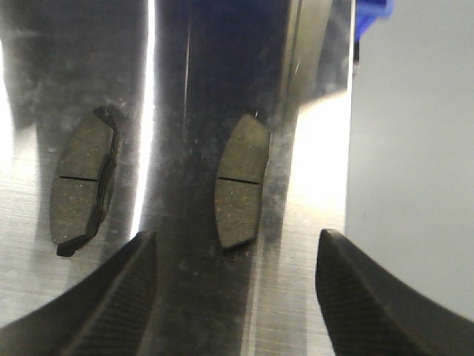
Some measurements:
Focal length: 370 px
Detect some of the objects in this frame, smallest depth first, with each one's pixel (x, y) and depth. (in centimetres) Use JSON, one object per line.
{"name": "dark brown segmented piece", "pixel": [81, 193], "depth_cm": 26.9}
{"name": "dark brown segmented piece", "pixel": [242, 165], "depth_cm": 27.3}

